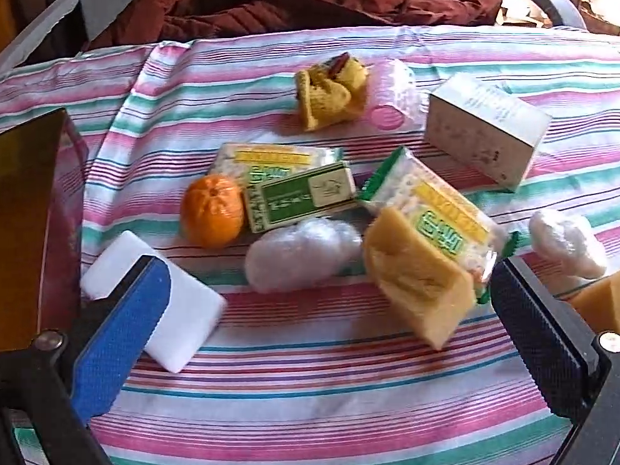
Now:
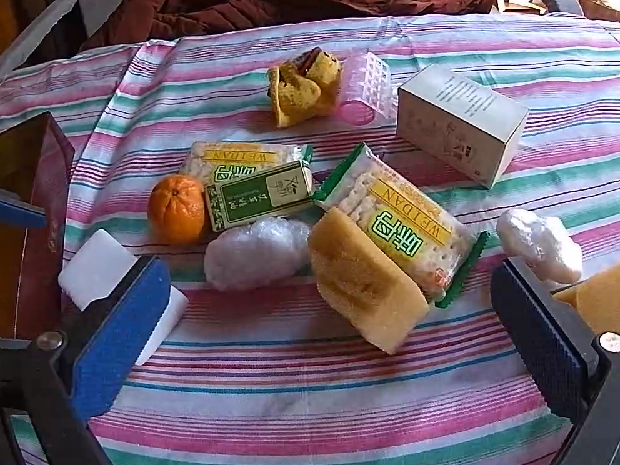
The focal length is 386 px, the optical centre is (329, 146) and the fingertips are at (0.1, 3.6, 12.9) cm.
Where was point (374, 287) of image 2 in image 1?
[436, 281]
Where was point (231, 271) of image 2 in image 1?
[276, 272]
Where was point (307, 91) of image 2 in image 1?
[338, 95]
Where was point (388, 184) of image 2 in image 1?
[430, 185]
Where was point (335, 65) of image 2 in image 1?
[363, 70]
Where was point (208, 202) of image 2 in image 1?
[247, 202]
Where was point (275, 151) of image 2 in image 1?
[308, 153]
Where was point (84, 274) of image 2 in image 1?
[106, 278]
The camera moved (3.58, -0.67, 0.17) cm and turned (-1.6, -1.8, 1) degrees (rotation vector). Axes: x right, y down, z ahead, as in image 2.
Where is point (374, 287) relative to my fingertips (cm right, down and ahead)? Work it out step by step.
Same point in image 1: (436, 281)
Lens distortion: too large to triangulate
Depth by eye ≈ 16.5 cm
Right of the camera ≈ 2.0 cm
Down from the camera ≈ 6.4 cm
From the fingertips = (right, down, depth) − fingertips = (2.0, 6.4, 16.5) − (0.1, 3.6, 12.9) = (1.9, 2.8, 3.6) cm
Would the fingertips close on that exact spot? no
